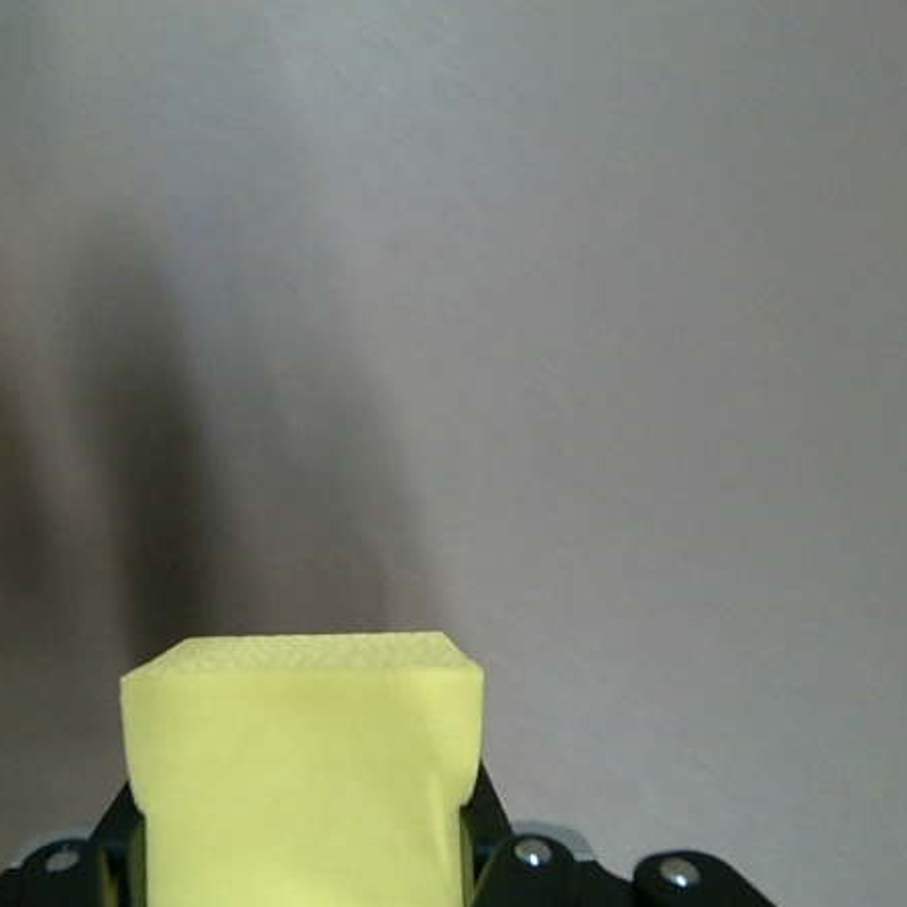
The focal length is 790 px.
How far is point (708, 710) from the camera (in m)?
0.223
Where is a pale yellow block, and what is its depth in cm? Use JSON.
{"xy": [301, 767], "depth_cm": 12.8}
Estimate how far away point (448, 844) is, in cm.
12.8
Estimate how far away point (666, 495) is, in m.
0.231
